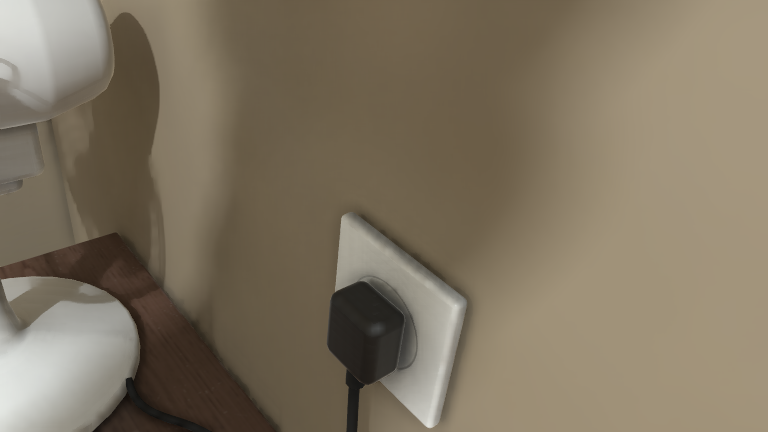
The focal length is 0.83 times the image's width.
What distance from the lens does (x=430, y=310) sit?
0.291 metres

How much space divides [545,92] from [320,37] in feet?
0.433

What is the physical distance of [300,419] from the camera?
18.28 inches

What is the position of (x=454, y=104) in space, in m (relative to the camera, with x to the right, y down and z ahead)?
(0.028, -0.044, 0.255)

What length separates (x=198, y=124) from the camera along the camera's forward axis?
450 millimetres

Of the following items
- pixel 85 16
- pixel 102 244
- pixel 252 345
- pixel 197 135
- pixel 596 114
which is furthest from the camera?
pixel 102 244

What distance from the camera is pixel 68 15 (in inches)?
15.12

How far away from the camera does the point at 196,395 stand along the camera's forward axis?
520mm

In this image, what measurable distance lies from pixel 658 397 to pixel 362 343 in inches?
5.09

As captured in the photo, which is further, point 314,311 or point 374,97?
point 314,311

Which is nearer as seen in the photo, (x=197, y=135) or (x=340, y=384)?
(x=340, y=384)

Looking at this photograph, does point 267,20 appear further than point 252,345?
No

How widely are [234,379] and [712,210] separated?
43.7 cm

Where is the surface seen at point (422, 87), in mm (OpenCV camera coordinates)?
(16, -53, 266)

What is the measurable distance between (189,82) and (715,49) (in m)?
0.351

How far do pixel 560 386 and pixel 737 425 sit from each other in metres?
0.068

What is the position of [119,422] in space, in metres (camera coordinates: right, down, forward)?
(-0.202, 0.158, 0.491)

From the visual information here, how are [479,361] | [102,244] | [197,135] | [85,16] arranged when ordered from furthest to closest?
1. [102,244]
2. [197,135]
3. [85,16]
4. [479,361]

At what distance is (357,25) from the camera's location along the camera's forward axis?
0.286 m

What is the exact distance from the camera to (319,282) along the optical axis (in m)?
0.383

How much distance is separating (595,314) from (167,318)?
45.3 centimetres

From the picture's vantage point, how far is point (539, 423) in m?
0.272

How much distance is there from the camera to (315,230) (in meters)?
0.368
